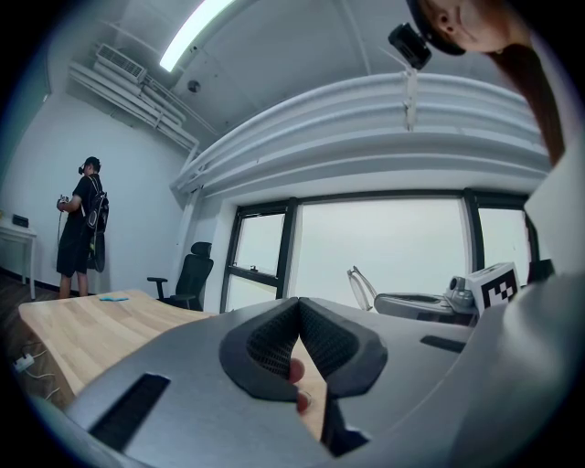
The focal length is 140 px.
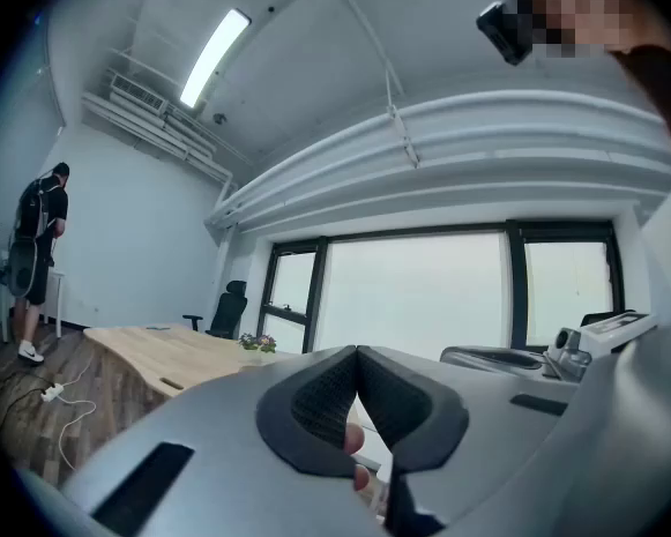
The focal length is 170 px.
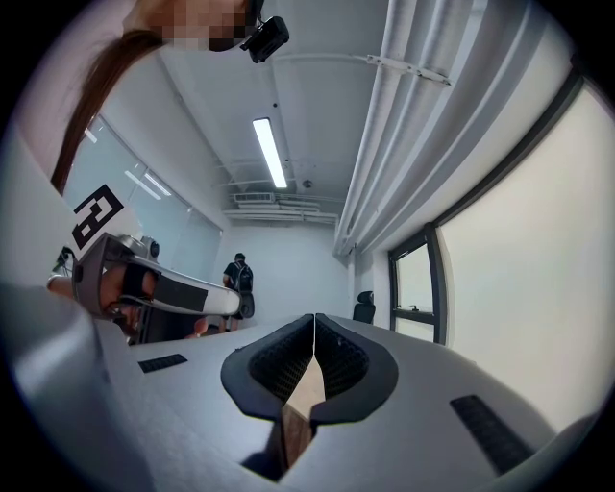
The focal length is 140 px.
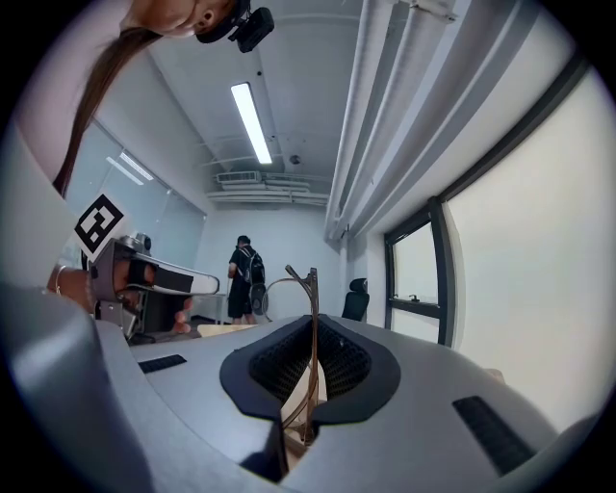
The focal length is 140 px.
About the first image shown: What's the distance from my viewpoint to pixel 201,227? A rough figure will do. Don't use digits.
One hundred eighty-three centimetres.

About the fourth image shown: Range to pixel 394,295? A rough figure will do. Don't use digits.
One hundred fifty-seven centimetres.

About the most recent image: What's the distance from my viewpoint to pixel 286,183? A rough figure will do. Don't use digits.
Two hundred seventy-three centimetres.

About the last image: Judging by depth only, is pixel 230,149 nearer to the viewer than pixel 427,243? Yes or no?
No.

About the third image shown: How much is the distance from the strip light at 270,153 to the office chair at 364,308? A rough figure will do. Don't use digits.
Two hundred forty-eight centimetres.

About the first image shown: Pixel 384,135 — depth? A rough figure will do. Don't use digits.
Seventy-six centimetres.

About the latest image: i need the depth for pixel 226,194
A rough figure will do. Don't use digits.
Two hundred seventy-three centimetres.

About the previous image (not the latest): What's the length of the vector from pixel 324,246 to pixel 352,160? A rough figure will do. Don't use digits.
One hundred eighty-four centimetres.

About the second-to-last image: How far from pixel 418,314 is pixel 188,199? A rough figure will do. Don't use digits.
Three hundred eighty-three centimetres.

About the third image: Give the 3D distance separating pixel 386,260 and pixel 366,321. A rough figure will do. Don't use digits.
Ninety-one centimetres.

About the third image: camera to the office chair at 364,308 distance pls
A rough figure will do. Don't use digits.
One hundred eighty centimetres.

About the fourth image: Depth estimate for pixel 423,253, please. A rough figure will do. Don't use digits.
One hundred sixteen centimetres.

